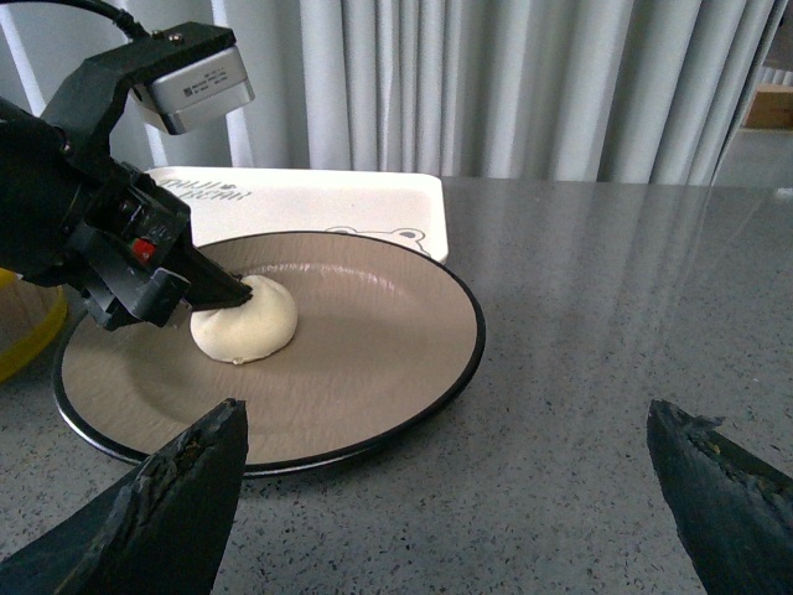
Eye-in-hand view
Does the gripper lie to the right of the yellow-rimmed wooden steamer basket at [31, 310] in the frame? Answer: yes
Are my jaws positioned on the left of the beige plate at [387, 346]? Answer: no
